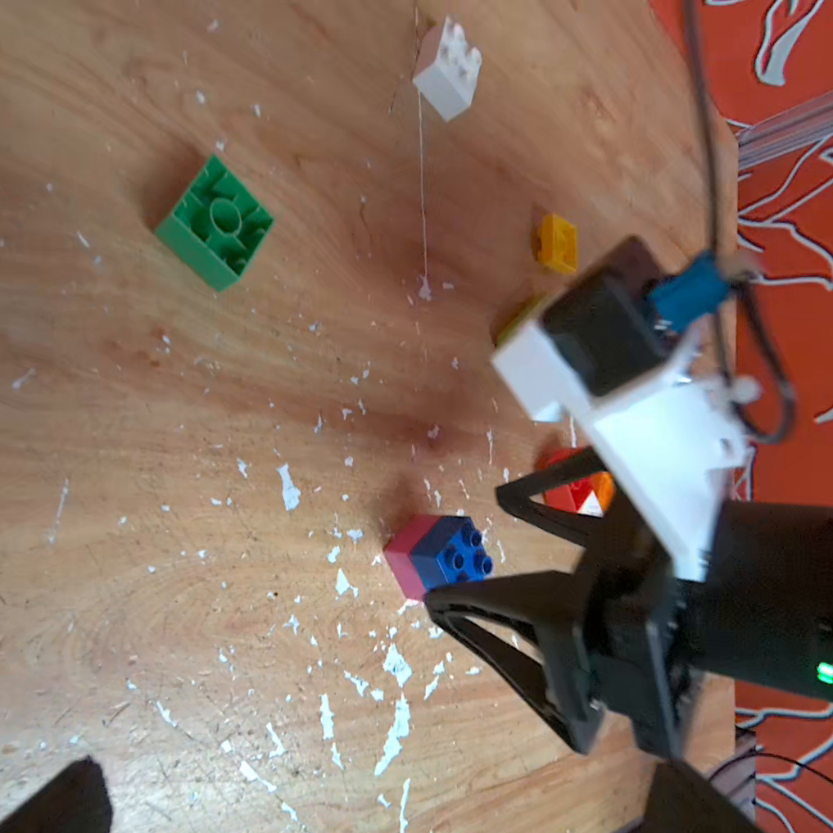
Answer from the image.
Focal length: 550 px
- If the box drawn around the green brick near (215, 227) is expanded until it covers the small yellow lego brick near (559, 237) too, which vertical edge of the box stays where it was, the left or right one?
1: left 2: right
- 1
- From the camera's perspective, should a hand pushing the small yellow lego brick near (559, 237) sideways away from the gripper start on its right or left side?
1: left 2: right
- 1
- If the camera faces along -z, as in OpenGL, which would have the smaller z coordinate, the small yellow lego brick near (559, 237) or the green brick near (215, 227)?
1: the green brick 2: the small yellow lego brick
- 2
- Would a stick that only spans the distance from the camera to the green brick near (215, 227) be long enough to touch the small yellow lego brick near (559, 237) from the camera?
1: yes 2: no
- 2
